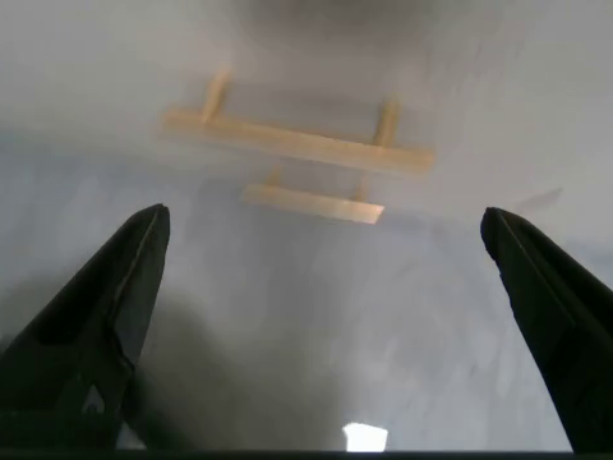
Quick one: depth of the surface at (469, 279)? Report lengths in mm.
I'd estimate 599 mm.
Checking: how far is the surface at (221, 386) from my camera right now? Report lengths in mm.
Estimated at 613 mm.
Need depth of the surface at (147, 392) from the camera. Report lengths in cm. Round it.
I'd estimate 63 cm.
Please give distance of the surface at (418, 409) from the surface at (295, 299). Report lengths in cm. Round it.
About 24 cm apart.
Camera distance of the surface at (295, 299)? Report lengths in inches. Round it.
Close to 24 in.
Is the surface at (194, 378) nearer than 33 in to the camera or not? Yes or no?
Yes
